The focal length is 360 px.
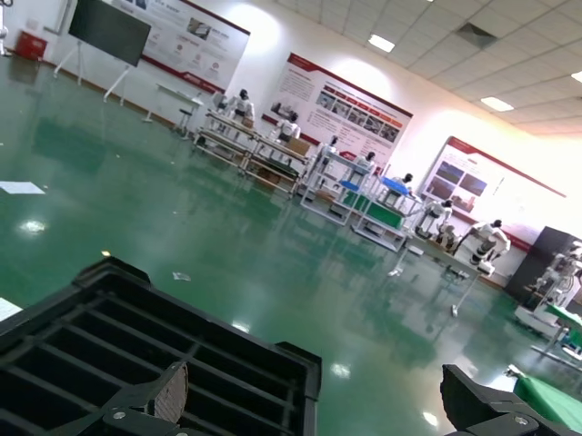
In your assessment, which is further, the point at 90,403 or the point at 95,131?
the point at 95,131

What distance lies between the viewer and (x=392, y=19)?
17.029 ft

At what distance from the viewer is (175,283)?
2241 mm

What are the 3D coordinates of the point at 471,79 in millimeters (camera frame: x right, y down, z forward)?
(2940, -2324, 5815)

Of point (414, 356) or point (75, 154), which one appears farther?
point (75, 154)

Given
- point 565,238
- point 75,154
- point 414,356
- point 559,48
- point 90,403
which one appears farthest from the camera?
point 565,238

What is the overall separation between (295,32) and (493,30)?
3451 mm

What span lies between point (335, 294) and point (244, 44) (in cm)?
523.6

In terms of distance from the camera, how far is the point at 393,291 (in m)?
4.427

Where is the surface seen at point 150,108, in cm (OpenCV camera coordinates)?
(-269.9, -212.3, 671.9)

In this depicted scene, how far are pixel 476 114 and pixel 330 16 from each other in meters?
3.213

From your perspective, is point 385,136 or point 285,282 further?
point 385,136

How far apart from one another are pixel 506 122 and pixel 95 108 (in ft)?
24.146

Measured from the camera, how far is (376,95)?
6.609 meters

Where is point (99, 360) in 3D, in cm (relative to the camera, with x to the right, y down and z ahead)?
(-21.3, 15.4, 38.8)

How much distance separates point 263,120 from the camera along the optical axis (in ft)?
22.154

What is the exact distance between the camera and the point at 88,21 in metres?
6.243

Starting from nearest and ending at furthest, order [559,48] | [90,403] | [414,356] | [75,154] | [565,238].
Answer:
[90,403] → [414,356] → [75,154] → [559,48] → [565,238]

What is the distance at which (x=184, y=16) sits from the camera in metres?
6.495

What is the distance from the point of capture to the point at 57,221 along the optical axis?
2.268 meters

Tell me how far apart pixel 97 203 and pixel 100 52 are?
519.5 centimetres

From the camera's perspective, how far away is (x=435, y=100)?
21.631ft

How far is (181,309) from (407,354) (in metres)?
2.838
